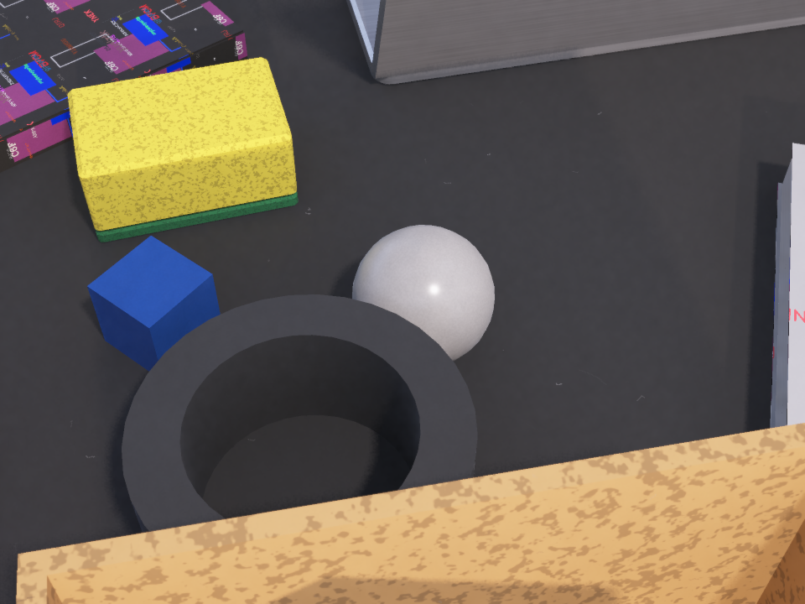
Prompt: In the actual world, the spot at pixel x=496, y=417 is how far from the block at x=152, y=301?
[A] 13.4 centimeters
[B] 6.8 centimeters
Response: [A]

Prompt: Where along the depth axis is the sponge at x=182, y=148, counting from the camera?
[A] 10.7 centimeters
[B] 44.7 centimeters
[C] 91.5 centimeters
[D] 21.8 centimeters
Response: [B]

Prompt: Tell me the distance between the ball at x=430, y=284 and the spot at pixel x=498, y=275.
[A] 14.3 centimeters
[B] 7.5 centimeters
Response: [B]

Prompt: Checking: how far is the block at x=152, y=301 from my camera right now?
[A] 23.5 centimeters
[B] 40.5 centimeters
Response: [B]

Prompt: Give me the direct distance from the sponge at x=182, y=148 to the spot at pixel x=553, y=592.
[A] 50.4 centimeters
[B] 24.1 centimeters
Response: [B]

